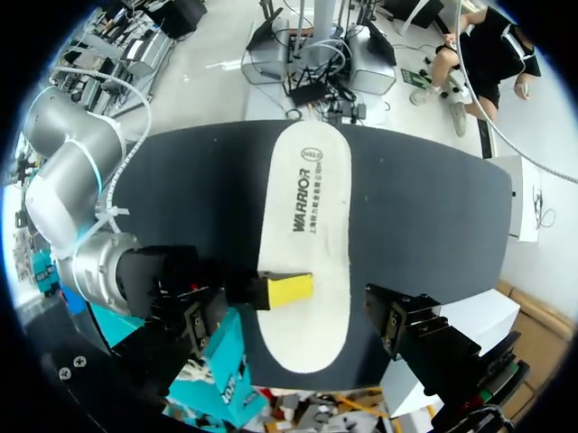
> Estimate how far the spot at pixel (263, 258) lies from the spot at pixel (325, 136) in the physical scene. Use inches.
4.4 inches.
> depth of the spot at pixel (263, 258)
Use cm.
15.2 centimetres.
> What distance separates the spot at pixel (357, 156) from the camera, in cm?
30.8 centimetres.
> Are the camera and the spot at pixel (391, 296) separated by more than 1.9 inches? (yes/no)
Yes.
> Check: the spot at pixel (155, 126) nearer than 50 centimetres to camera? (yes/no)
No.
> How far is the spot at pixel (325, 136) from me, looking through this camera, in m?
0.147 metres.
